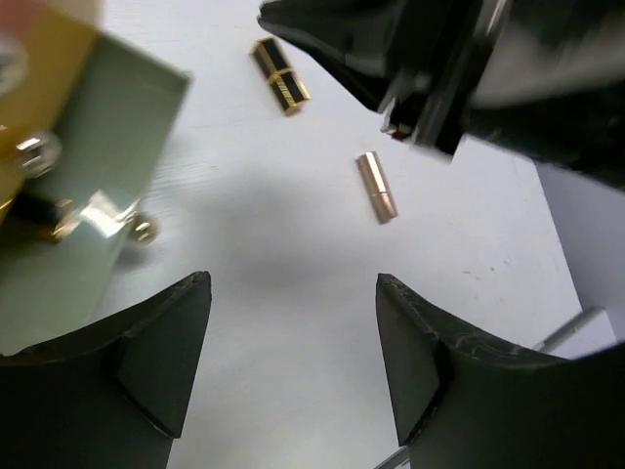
Operator: If I'm looking through this camera, how far away is the rose-gold tube @ (376, 187)?
Robot: 17.2 inches
Operator: What depth does the camera see the gold-and-black lipstick @ (280, 74) at?
Robot: 15.3 inches
Operator: Farther one, the spot at pixel (125, 374) or the tabletop @ (284, 254)?
Robot: The tabletop @ (284, 254)
Operator: Along the viewing direction, how far away is the spot at pixel (289, 338)?
Robot: 14.7 inches
Operator: Measured from the camera, is the spot at pixel (432, 261) farther than the spot at pixel (164, 222)? (yes/no)
Robot: Yes
